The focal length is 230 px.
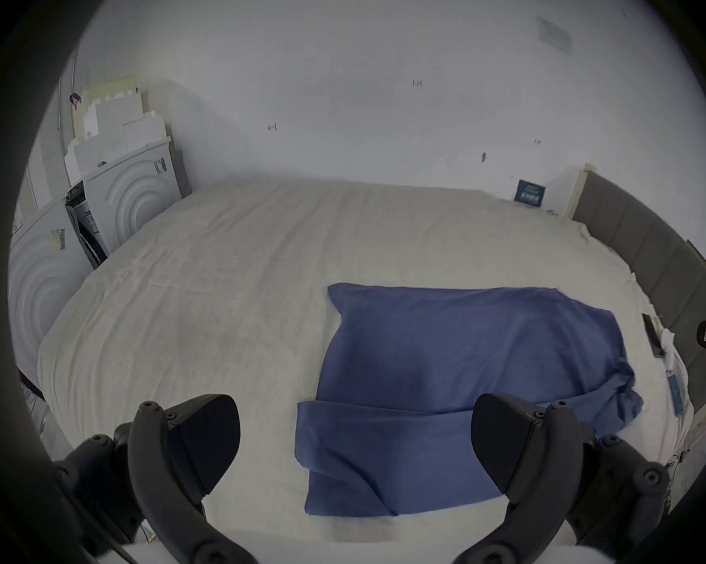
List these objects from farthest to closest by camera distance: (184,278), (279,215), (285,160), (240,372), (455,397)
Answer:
(285,160) → (279,215) → (184,278) → (240,372) → (455,397)

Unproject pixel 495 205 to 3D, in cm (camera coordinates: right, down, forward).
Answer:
(59.7, -32.7, 80.2)

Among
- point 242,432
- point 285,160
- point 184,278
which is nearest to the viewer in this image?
point 242,432

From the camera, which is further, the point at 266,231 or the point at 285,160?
the point at 285,160

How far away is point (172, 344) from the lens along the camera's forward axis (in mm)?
302

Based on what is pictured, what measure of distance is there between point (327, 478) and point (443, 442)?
140mm

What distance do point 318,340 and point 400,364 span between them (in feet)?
0.407

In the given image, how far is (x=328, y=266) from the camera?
0.456 m

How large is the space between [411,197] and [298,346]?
0.683m

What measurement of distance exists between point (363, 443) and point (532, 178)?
128.8cm

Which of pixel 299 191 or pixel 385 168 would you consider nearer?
pixel 299 191

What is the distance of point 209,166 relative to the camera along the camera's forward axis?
101.8 cm

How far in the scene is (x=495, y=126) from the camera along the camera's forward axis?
0.729 m

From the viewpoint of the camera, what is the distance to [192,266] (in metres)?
0.457

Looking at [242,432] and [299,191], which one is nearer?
[242,432]

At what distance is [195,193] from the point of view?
2.989 ft

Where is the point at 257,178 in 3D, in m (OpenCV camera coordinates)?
(-0.495, -0.541, 1.044)

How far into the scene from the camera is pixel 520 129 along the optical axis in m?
0.702

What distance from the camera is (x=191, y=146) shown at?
935 millimetres

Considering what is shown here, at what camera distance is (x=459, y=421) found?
23.2cm

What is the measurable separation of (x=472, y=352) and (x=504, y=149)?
101.2 cm

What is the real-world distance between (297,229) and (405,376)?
449 mm

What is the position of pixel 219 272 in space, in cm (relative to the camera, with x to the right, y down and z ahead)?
(-29.0, -2.2, 44.1)
